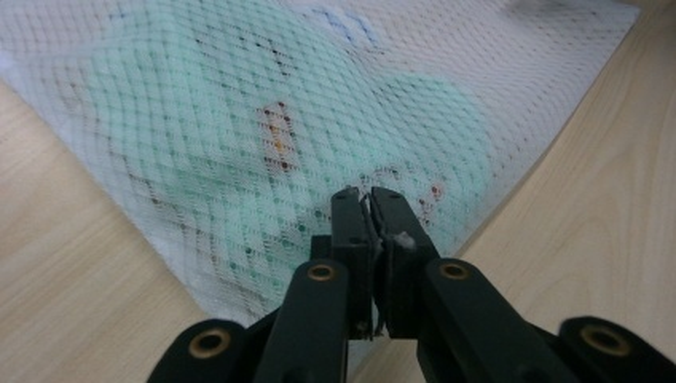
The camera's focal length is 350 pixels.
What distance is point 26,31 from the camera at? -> 17.3 centimetres
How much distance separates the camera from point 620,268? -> 13.9 centimetres
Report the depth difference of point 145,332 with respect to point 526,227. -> -2.8 centimetres
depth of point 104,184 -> 13.6 centimetres
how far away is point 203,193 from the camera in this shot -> 13.1 centimetres
